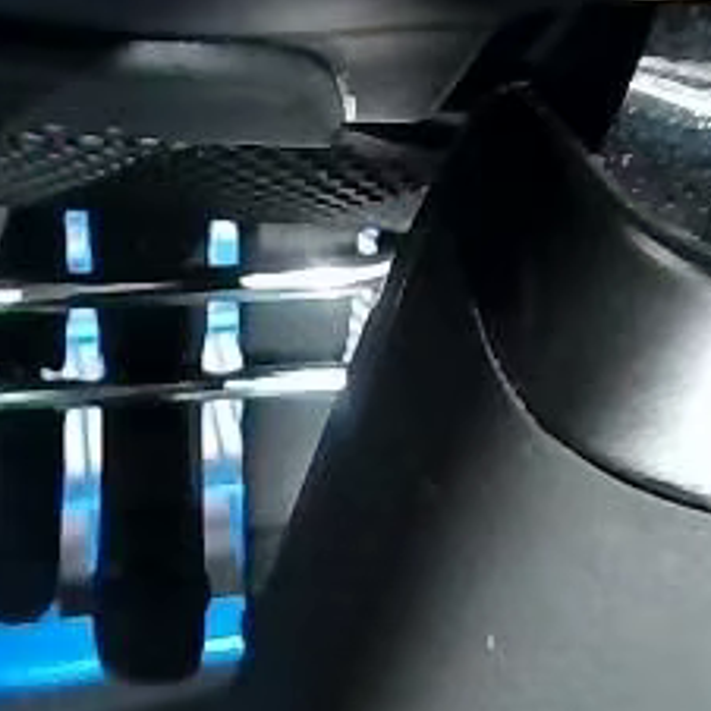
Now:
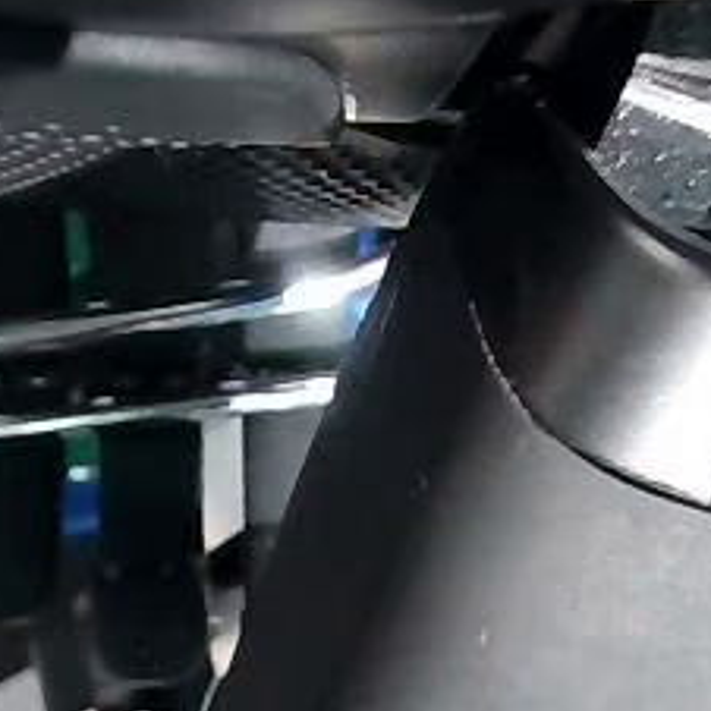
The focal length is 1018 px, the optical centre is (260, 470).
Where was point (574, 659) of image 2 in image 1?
moved
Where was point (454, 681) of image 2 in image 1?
moved
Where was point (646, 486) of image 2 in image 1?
moved
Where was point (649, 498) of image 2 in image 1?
moved
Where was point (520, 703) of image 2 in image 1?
moved
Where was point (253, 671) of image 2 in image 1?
on the gripper
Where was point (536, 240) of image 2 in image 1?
on the gripper
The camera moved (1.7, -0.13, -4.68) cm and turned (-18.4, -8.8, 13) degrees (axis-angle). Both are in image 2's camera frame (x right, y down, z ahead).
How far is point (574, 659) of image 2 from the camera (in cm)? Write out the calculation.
Same point in image 1: it moved, so can't triangulate
Estimated depth ~ 7.9 cm
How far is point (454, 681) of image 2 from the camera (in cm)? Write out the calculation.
Same point in image 1: it moved, so can't triangulate
Estimated depth ~ 8.2 cm
